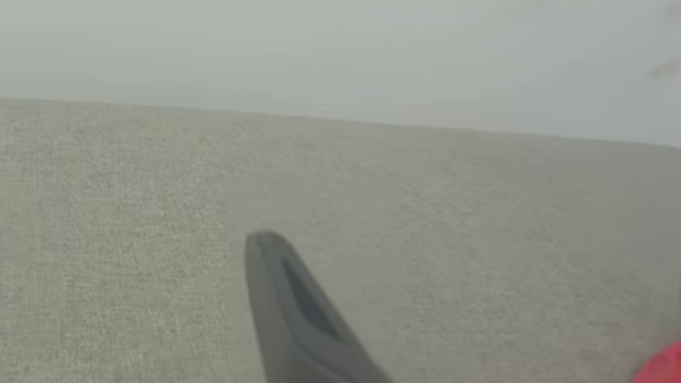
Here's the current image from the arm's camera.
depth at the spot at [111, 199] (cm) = 32
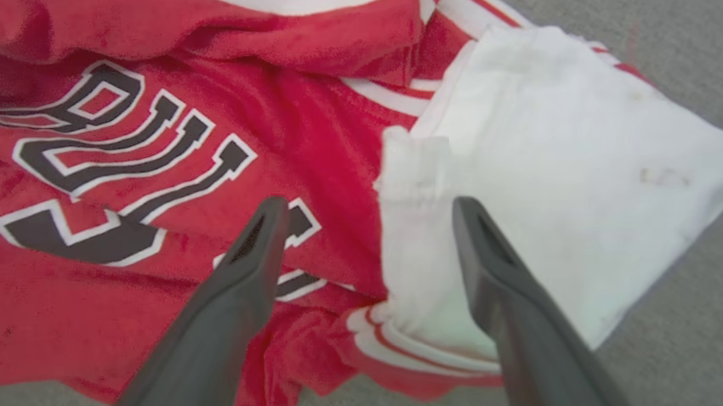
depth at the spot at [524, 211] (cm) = 13
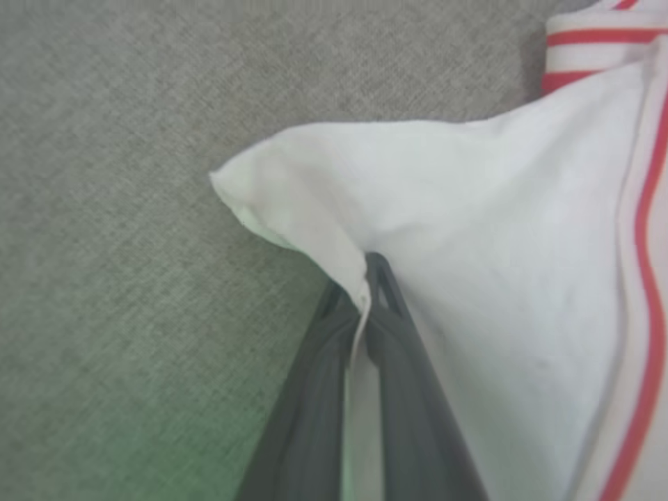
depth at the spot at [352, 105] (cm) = 10
